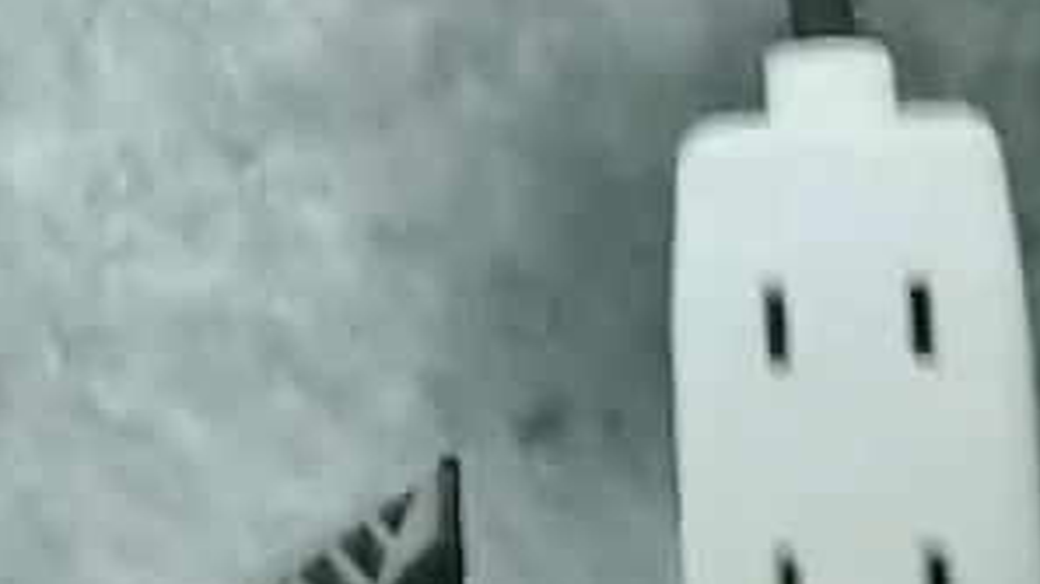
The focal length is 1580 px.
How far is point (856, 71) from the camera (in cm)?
14.0
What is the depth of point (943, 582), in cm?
12.9
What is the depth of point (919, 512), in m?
0.129
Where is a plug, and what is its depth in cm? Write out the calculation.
Position in the image: (852, 347)
Opposite edges: (674, 394), (1031, 371)
Span in pixels = sqrt((1031 - 674)^2 + (394 - 371)^2) = 358 px
Actual span ≈ 2.9 cm
Depth = focal length * actual span / span in pixels = 1580 * 2.9 / 358 = 12.8 cm
